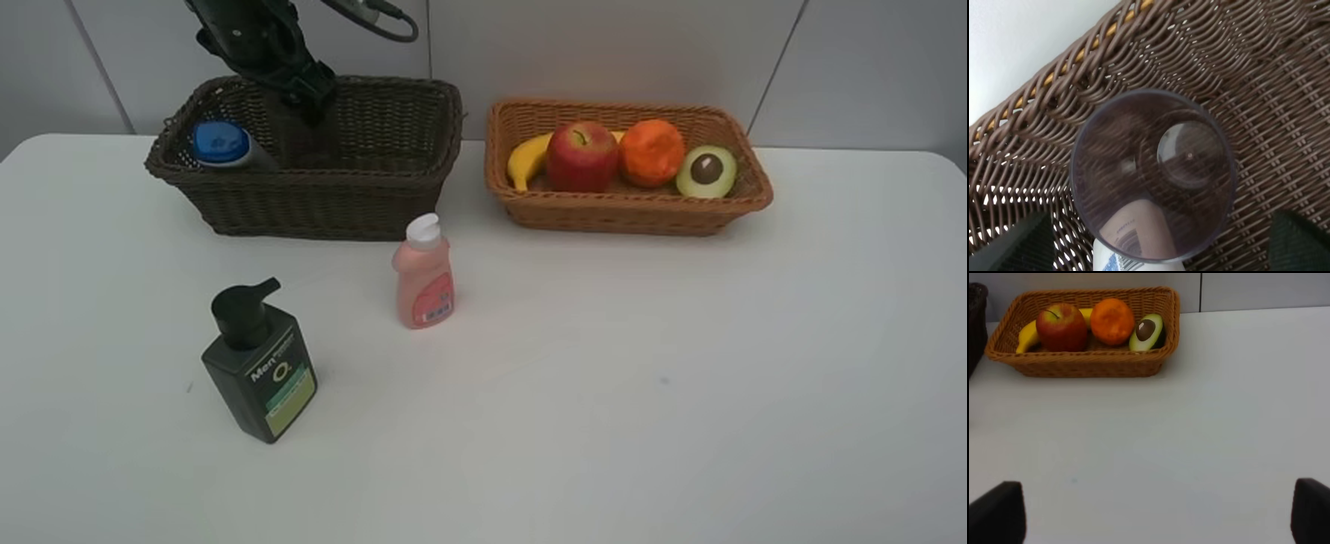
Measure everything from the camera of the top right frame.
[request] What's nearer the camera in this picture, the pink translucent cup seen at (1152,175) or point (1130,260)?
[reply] point (1130,260)
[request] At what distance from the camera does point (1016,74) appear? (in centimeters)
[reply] 26.2 centimeters
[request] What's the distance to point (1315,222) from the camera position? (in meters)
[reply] 0.214 meters
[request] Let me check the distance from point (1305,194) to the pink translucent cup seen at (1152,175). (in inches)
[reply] 3.8 inches
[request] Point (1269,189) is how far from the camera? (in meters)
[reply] 0.221 meters
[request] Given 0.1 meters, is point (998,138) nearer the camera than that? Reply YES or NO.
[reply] NO
